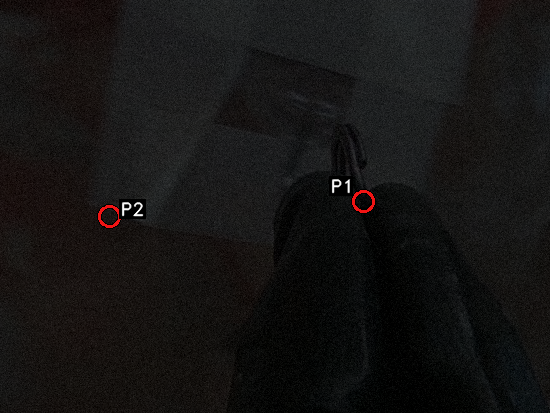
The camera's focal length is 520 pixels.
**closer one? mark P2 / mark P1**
It looks like mark P1 is nearer.

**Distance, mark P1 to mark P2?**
It comes to 3.6 inches.

